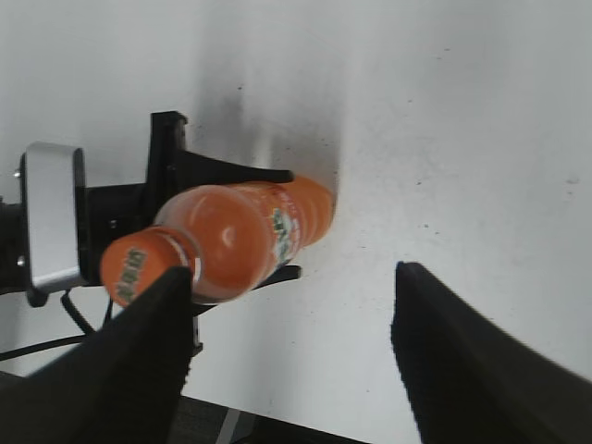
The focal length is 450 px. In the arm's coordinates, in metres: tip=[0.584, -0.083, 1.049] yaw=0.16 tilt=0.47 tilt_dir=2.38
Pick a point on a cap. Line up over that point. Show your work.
Cap: at (140, 268)
Where the gripper would land: (382, 217)
Error right in the picture: about -0.066 m
Error up in the picture: about 0.000 m
Picture right, in the arm's axes = (cos(yaw), sin(yaw)) = (cos(0.16), sin(0.16)) = (0.987, 0.159)
Picture up, in the arm's axes = (-sin(yaw), cos(yaw)) = (-0.159, 0.987)
Move = error right * picture right + error up * picture up = -0.066 * (0.987, 0.159) + 0.000 * (-0.159, 0.987) = (-0.065, -0.010) m
Goal = tip + move = (0.584, -0.083) + (-0.065, -0.010) = (0.519, -0.093) m
Length of the move = sqrt((-0.065)^2 + (-0.010)^2) = 0.066 m
Lined up before moving (within 0.02 m)? 0.066 >= 0.02, so no
